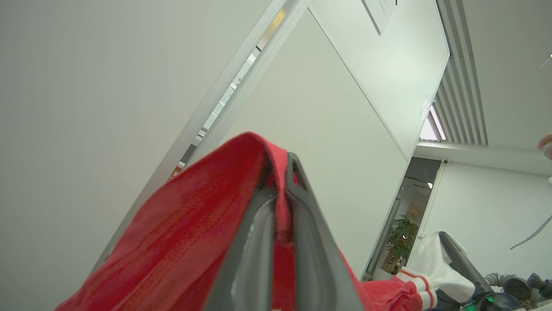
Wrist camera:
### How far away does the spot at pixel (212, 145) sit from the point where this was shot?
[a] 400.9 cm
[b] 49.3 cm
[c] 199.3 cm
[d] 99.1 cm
b

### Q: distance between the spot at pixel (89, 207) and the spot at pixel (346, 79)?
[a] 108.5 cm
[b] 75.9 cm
b

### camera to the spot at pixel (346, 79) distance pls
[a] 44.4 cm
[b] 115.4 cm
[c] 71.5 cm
c

